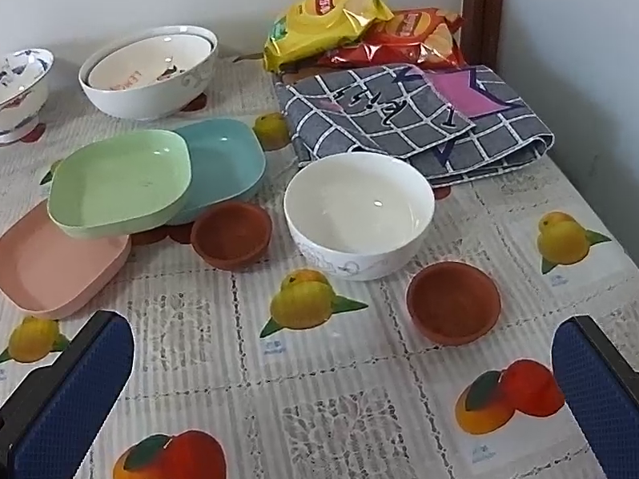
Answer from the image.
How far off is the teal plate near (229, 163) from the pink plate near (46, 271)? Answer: Around 22.7 centimeters.
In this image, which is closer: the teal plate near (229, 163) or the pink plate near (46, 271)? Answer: Pretty sure it's the pink plate.
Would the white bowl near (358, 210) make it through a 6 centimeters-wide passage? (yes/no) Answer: No
